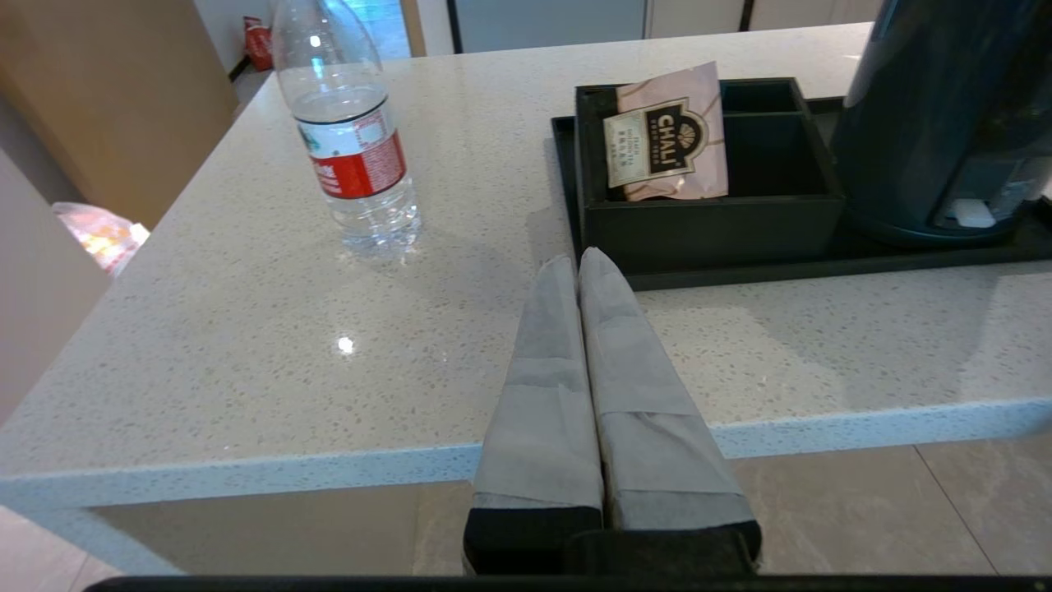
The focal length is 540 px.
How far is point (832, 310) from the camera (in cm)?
35.1
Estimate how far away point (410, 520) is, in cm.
103.3
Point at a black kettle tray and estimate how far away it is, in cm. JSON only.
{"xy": [856, 256], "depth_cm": 37.7}
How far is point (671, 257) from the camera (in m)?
0.364
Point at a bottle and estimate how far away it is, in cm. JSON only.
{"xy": [326, 60], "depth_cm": 30.8}
